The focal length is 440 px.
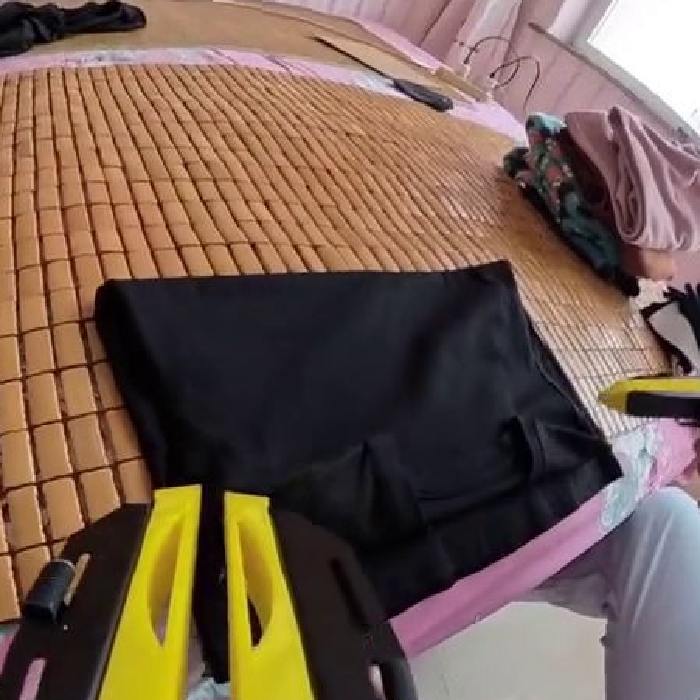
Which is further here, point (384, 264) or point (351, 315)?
point (384, 264)

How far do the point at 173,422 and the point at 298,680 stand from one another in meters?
0.25

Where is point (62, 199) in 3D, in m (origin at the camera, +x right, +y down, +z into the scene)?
(-0.291, -0.186, 0.407)

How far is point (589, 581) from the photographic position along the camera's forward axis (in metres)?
0.58

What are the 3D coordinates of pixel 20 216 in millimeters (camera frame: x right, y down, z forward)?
(-320, -165, 370)

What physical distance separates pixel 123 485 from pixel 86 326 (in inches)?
5.67

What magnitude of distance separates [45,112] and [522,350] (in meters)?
0.72

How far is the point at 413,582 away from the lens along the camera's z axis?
307 millimetres

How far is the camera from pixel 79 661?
0.162 feet

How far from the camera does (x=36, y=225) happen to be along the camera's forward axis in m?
0.37

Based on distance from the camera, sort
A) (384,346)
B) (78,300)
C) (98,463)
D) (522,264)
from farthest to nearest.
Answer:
1. (522,264)
2. (384,346)
3. (78,300)
4. (98,463)

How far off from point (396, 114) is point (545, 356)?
68.5cm

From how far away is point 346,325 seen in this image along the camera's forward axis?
0.43 metres

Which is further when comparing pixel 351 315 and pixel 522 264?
pixel 522 264

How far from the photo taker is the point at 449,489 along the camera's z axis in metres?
0.37

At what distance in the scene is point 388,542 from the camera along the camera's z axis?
31.6 centimetres

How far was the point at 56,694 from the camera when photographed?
0.04m

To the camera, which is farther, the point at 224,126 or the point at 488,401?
the point at 224,126

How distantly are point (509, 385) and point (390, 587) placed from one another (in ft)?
0.90

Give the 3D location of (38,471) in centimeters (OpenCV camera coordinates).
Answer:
(-20.7, 7.1, 23.3)

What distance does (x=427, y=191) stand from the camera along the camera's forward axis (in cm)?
74.7

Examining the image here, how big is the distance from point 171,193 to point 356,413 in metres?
0.33

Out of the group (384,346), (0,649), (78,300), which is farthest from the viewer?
(384,346)
